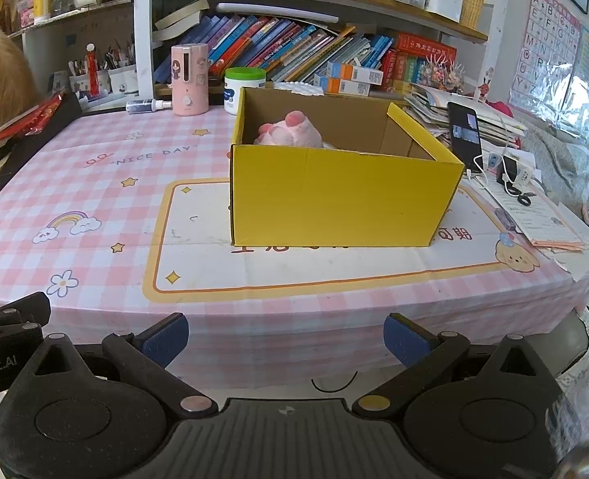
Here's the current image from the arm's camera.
Where in the image can you see a pink checked tablecloth? Write "unknown" for anything that's not in the picture.
(92, 185)

At what distance from the camera does the pink plush toy appear? Use cm. Write "unknown" for anything that's not in the picture.
32.2

How much distance separates the camera from the open yellow cardboard box at (344, 197)? Use cm. Write "unknown" for anything that's not in the picture.
29.5

In this picture, how far from the camera is the surface at (108, 330)? Use cm.
24.8

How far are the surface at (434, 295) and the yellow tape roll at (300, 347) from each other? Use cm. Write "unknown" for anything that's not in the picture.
unknown

